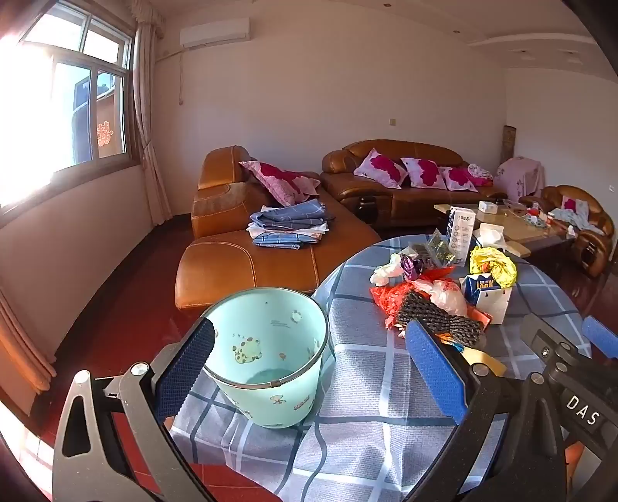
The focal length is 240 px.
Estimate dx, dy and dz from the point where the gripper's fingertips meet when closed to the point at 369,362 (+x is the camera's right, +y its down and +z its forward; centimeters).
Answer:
(7.6, 10.2, 14.2)

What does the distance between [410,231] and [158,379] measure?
7.649 ft

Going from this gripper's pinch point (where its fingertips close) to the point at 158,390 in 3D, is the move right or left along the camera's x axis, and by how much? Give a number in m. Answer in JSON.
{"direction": "left", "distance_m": 0.053}

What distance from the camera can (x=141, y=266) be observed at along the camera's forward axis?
1743 mm

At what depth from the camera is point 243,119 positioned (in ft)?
7.541

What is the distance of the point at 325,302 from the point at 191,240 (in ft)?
7.127

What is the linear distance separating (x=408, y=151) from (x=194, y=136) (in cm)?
249.4

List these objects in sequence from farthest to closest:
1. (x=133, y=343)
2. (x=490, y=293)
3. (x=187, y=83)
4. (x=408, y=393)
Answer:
(x=187, y=83) → (x=133, y=343) → (x=490, y=293) → (x=408, y=393)

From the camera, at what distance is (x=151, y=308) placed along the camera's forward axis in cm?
126.8

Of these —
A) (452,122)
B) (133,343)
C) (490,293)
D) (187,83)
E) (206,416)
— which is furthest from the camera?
(452,122)

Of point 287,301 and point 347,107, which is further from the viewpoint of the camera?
point 347,107

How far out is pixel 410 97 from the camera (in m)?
2.440

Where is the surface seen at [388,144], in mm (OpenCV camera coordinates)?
(924, -1285, 2491)

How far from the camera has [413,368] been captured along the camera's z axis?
0.835 ft

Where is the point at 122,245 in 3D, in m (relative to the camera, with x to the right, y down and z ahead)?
(-1.659, -0.072, 1.637)

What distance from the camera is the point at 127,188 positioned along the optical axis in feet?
5.617

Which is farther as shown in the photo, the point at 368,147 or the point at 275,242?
the point at 368,147

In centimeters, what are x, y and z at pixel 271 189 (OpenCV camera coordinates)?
(-25.7, -43.0, 154.9)

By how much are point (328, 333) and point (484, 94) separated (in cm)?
448.6

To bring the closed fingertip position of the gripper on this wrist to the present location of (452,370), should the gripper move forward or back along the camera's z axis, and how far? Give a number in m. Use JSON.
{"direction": "back", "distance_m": 0.060}

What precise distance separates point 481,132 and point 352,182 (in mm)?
2846

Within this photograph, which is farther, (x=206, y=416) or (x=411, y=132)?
(x=411, y=132)

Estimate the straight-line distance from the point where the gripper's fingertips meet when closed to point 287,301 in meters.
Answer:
0.328

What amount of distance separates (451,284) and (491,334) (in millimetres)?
126

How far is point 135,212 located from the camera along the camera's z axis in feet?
6.181

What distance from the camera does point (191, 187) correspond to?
8.153 feet

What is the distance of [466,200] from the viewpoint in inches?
82.52
